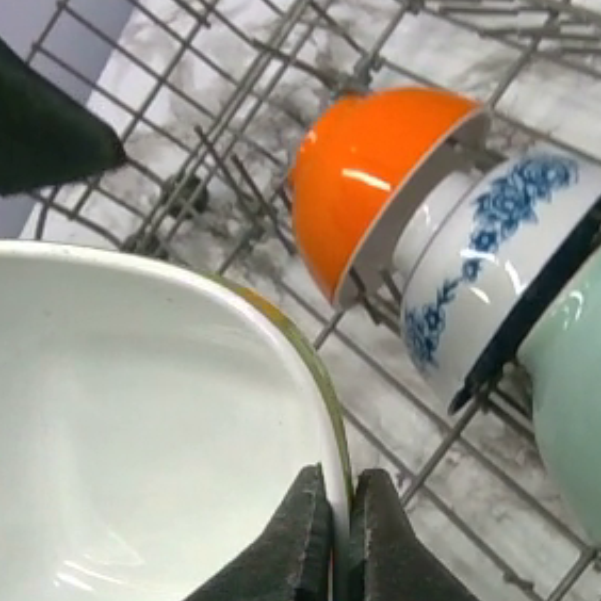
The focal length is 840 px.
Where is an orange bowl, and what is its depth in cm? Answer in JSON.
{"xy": [369, 143], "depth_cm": 35.3}
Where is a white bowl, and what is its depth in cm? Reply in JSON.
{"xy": [37, 435], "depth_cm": 17.0}
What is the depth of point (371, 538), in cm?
10.7
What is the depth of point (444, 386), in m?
0.32
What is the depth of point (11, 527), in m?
0.17
